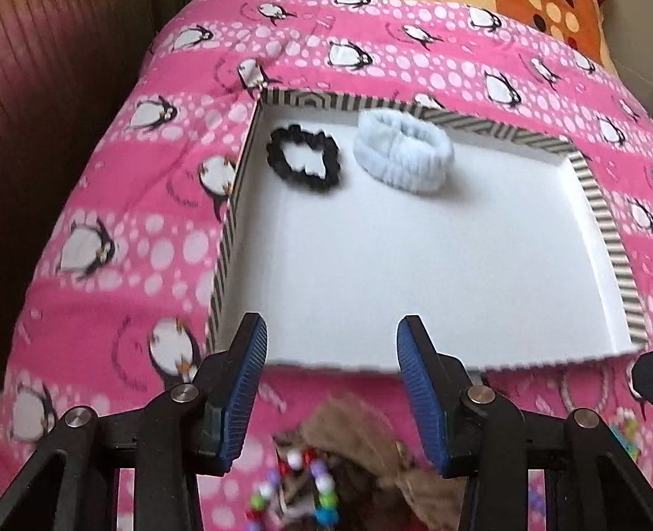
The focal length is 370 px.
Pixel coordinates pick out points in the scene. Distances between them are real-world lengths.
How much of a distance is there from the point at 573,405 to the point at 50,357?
1.254 feet

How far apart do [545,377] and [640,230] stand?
259 millimetres

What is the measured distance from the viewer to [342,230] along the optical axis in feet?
0.881

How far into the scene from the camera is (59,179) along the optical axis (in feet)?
1.247

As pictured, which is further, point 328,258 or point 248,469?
point 328,258

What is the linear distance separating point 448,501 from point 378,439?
5.5 cm

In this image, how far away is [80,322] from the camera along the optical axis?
0.211 meters

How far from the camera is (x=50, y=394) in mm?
184

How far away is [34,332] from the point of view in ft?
0.663

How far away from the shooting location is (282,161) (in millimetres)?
281

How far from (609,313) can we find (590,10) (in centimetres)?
59.2

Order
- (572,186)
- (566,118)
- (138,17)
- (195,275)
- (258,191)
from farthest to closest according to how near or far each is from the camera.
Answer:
(138,17)
(566,118)
(572,186)
(258,191)
(195,275)

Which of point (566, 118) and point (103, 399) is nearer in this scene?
point (103, 399)

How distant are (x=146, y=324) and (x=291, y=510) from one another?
0.147 metres

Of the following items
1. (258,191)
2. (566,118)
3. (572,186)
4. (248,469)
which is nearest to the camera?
(248,469)

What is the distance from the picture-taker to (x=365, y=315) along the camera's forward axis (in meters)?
0.241

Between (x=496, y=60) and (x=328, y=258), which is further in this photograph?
(x=496, y=60)

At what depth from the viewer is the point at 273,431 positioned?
0.202m

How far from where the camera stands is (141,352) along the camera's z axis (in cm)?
21.1

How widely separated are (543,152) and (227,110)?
324 millimetres

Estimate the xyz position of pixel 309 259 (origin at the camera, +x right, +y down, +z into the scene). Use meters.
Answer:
(-0.012, -0.004, 0.254)

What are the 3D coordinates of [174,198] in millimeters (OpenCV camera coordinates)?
(-116, -49, 259)

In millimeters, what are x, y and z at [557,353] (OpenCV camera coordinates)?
(179, 72, 241)
